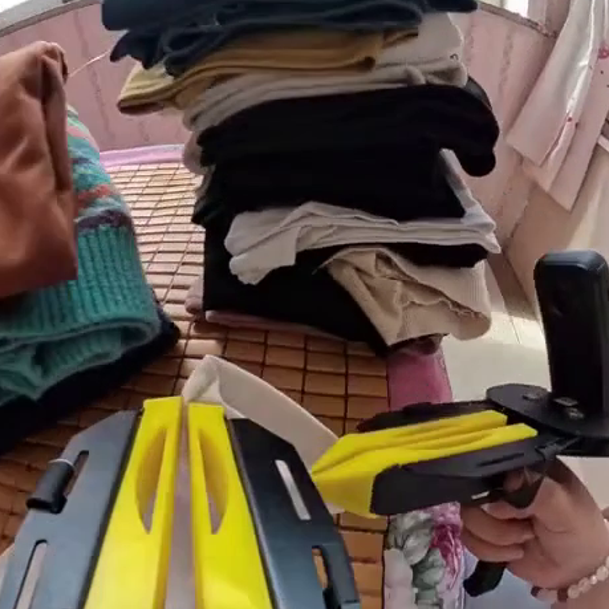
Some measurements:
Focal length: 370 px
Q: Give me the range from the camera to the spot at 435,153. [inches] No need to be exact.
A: About 12 in.
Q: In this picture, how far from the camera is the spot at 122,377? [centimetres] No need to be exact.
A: About 33 cm.
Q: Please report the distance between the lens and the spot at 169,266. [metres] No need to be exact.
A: About 0.47 m.
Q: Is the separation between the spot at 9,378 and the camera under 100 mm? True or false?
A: False.
